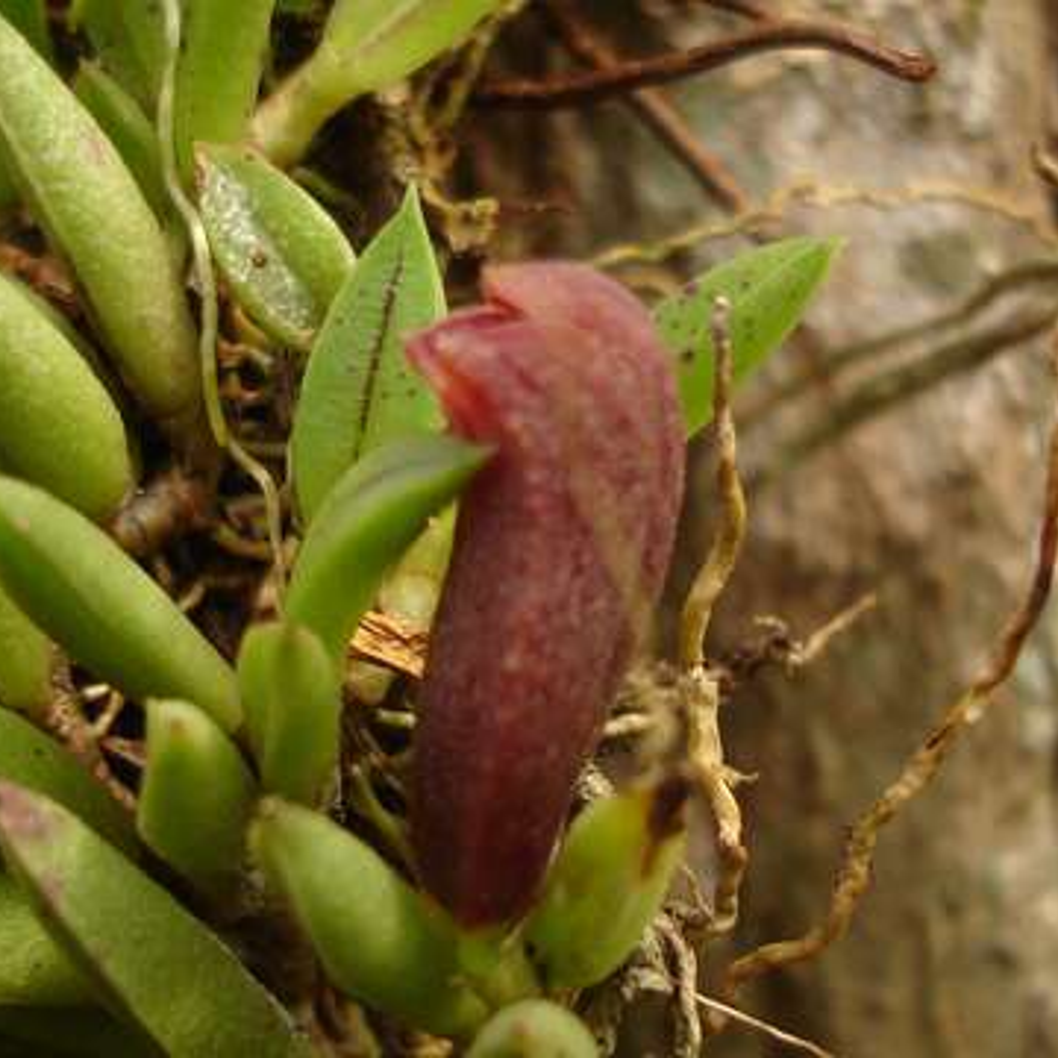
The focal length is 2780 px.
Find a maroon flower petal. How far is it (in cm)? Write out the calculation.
Location: (536, 565)
Opposite edges: (477, 924), (583, 271)
Span in pixels = sqrt((583 - 477)^2 + (924 - 271)^2) = 662 px
Actual span ≈ 1.8 cm
Depth = focal length * actual span / span in pixels = 2780 * 1.8 / 662 = 7.6 cm
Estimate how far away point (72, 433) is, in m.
0.081
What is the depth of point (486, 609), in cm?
7.5
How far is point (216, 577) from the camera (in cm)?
9.1
